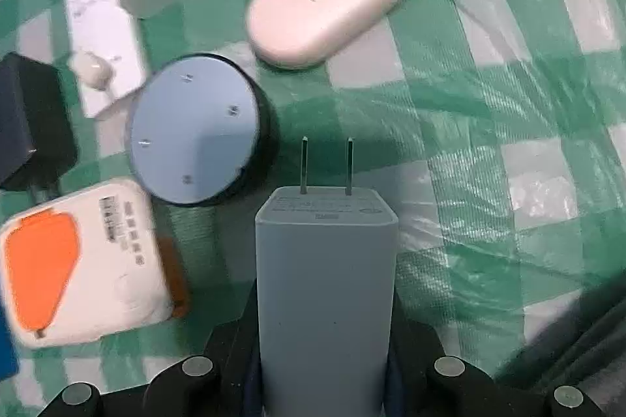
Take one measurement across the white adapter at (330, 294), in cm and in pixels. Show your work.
Actual span ≈ 2.9 cm
Endpoints: (257, 294), (392, 294)
Span in the image = 392 − 257 = 135 px
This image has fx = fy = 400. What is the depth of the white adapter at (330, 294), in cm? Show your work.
Distance from the camera = focal length × actual span ÷ span in the image = 400 × 2.9 ÷ 135 = 8.6 cm
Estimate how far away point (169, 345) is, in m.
0.169
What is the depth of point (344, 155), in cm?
15.6
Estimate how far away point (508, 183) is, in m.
0.146
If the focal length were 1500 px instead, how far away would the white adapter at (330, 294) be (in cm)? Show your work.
Distance from the camera = focal length × actual span ÷ span in the image = 1500 × 2.9 ÷ 135 = 32.2 cm
